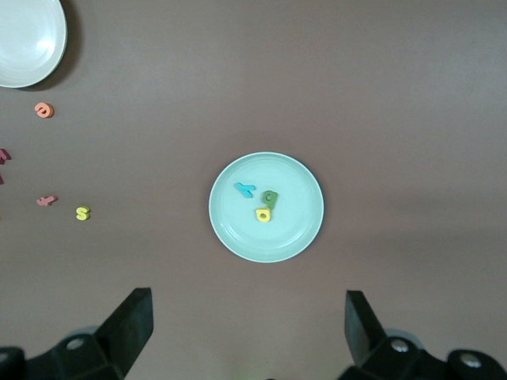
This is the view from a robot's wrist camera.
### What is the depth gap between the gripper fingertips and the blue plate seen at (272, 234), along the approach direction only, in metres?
0.423

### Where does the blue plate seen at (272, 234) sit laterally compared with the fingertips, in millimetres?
13 right

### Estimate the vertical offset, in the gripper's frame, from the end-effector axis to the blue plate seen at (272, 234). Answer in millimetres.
91 down

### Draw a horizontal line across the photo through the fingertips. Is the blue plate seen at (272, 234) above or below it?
above

